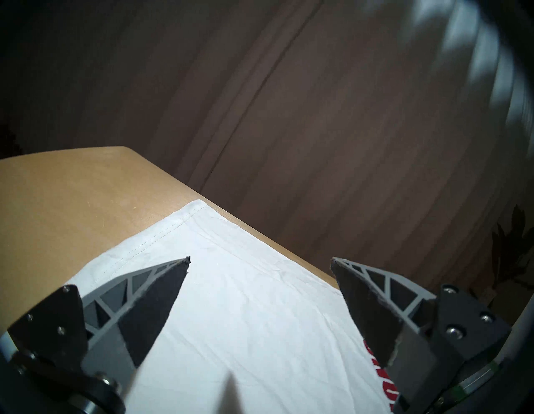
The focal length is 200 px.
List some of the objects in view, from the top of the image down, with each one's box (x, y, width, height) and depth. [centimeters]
- brown curtain: [0, 0, 532, 288], 89.6 cm
- white cloth: [69, 200, 321, 214], 24.4 cm

